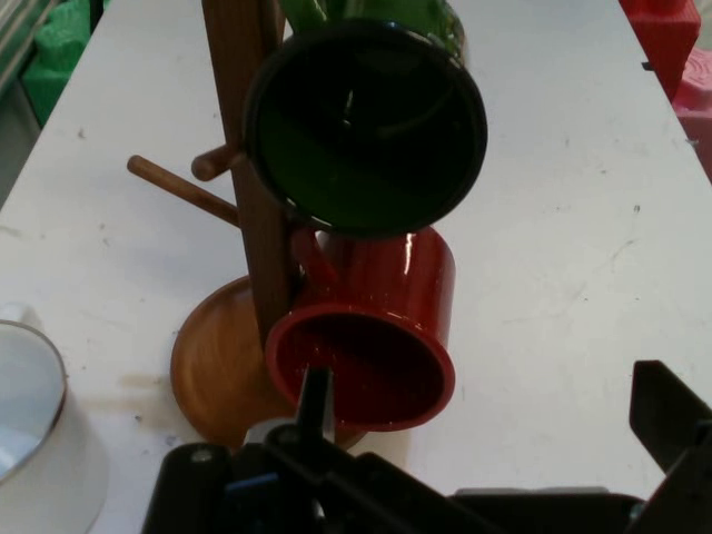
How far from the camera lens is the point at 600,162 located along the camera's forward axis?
0.593m

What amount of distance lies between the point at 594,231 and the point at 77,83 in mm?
518

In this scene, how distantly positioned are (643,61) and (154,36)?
1.712 ft

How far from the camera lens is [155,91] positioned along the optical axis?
674 millimetres

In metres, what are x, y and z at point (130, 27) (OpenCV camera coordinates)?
(-0.253, -0.268, 0.761)

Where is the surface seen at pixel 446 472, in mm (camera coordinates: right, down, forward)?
(54, 123, 402)

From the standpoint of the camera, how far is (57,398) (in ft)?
1.166

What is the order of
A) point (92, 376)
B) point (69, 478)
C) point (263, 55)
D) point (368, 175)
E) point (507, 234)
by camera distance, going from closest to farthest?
point (263, 55), point (368, 175), point (69, 478), point (92, 376), point (507, 234)

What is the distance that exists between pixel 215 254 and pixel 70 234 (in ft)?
0.396

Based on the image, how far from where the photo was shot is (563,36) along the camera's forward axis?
736mm

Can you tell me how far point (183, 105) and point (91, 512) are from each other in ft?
1.328

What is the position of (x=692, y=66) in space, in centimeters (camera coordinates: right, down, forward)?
(51.8, -31.0, 104.9)

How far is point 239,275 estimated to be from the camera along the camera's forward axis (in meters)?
0.509

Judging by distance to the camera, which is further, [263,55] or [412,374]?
[412,374]

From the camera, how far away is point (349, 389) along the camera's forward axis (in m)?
0.394

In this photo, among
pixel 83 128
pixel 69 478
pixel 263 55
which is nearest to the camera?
pixel 263 55

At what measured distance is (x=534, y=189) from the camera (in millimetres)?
571

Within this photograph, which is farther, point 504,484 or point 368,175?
point 504,484

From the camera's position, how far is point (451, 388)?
338 mm

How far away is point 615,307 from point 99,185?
429mm

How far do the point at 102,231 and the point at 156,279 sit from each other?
74mm

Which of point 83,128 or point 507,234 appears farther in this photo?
point 83,128

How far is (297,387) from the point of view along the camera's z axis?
38.2 centimetres
